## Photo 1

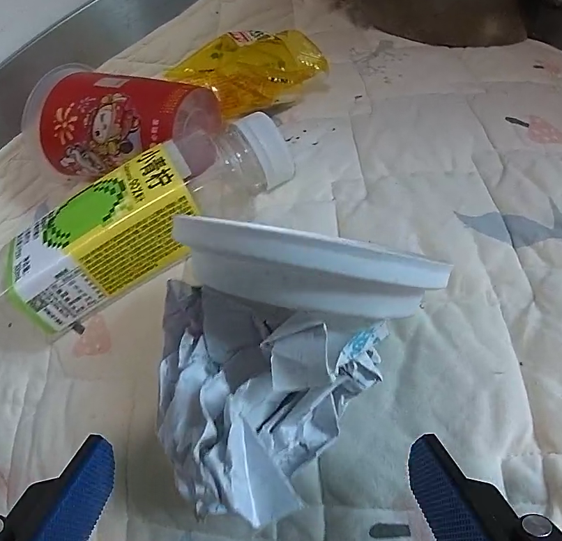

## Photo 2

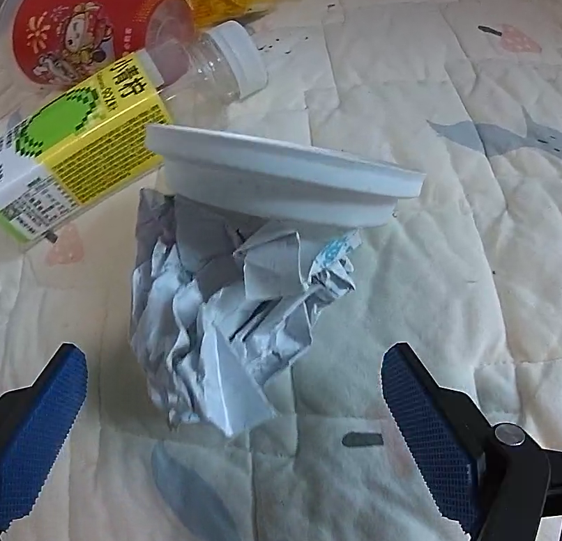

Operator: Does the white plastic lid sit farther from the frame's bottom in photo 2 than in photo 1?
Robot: yes
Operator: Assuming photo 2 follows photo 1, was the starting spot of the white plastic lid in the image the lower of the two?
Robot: yes
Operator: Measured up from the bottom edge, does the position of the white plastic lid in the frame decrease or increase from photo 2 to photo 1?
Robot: decrease
